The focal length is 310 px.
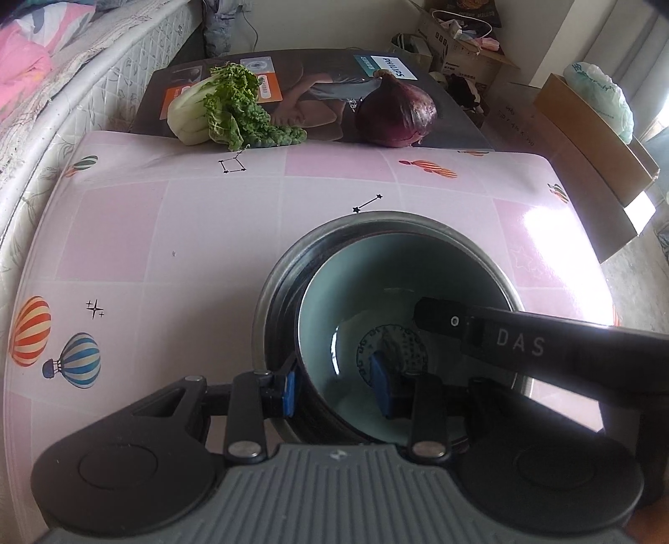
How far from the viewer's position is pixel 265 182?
0.25m

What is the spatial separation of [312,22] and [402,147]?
52.60 inches

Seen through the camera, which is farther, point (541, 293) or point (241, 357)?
point (541, 293)

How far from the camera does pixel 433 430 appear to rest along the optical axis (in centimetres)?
6.7

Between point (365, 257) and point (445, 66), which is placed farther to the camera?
point (445, 66)

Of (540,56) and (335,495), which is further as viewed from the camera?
(540,56)

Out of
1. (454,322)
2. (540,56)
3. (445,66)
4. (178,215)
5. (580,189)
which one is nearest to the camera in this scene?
(454,322)

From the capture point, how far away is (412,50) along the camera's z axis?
42.23 inches

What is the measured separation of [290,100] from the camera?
401 millimetres

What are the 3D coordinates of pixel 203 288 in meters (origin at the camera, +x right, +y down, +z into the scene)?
(-0.095, 0.002, 0.207)

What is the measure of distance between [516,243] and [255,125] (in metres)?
0.30

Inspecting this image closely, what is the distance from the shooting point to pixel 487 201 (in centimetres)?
28.6

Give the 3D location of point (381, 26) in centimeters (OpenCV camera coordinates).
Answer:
(21.9, -127.8, 112.5)

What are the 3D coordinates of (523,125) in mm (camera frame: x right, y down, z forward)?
(535, -461, 692)

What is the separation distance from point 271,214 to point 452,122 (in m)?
0.37

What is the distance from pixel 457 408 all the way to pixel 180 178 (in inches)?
10.90

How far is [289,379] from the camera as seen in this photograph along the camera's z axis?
11.0cm

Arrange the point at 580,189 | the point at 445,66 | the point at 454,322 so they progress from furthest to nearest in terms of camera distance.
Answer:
the point at 445,66 → the point at 580,189 → the point at 454,322

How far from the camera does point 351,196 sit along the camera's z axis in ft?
0.84

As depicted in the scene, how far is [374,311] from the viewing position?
0.564ft

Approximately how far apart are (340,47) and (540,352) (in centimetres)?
167.5

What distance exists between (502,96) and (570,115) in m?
0.23

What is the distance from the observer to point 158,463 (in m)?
0.05
